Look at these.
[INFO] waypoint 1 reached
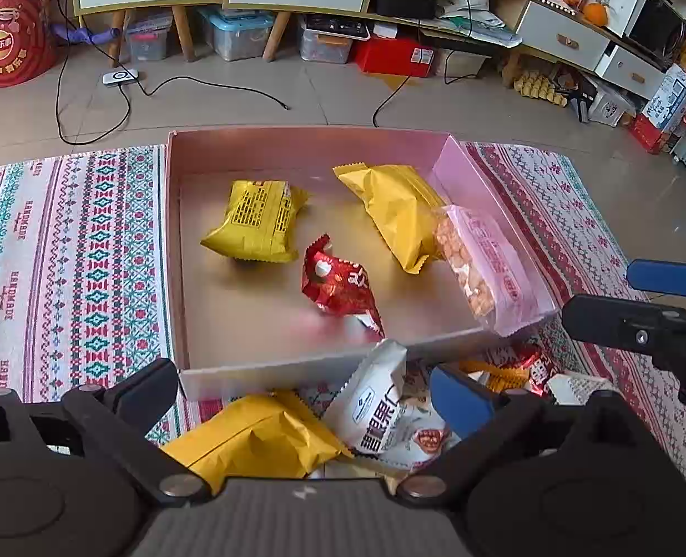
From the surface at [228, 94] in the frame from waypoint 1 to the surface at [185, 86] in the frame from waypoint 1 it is 12.0 centimeters.
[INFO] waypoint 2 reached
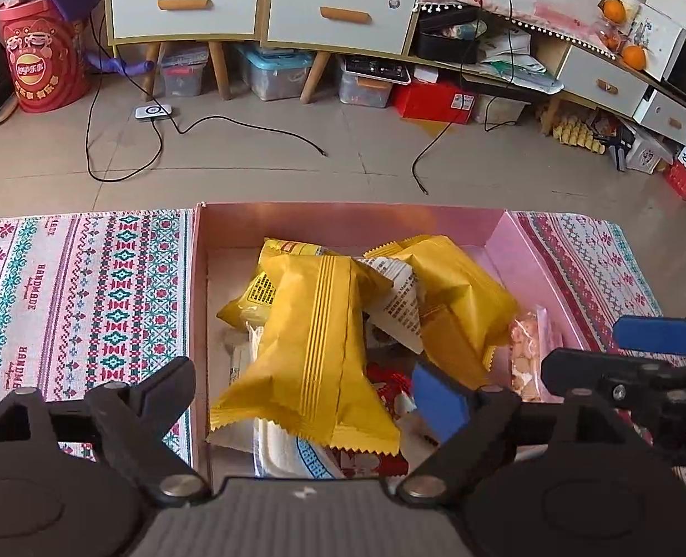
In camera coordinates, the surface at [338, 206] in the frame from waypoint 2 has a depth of 29.5 centimeters.
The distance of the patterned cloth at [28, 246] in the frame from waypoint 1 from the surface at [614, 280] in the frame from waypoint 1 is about 55.0 centimeters.
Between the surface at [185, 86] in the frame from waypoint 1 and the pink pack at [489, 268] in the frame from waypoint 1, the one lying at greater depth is the surface at [185, 86] in the frame from waypoint 1.
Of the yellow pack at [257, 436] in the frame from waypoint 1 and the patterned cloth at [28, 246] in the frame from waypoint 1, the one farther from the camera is the patterned cloth.
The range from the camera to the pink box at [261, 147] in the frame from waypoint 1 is 32.0 centimeters.
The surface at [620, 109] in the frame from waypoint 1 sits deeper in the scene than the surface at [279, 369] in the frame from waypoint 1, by 123.5 centimeters.
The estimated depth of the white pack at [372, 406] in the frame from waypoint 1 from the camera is 20.3 centimeters.
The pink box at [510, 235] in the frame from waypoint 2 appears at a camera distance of 32.9 centimeters.
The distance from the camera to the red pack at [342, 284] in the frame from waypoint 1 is 24.5 centimeters.
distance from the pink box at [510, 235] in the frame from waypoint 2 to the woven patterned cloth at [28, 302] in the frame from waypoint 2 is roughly 38.0 centimeters
